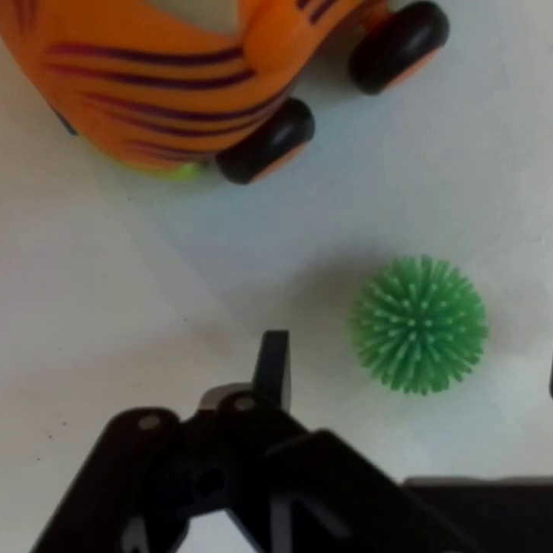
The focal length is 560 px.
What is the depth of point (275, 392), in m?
0.127
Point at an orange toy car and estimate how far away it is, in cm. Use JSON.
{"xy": [160, 74], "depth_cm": 11.3}
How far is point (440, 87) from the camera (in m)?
0.167
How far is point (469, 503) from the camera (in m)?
0.091
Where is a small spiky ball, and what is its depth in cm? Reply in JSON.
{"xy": [420, 313], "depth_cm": 15.6}
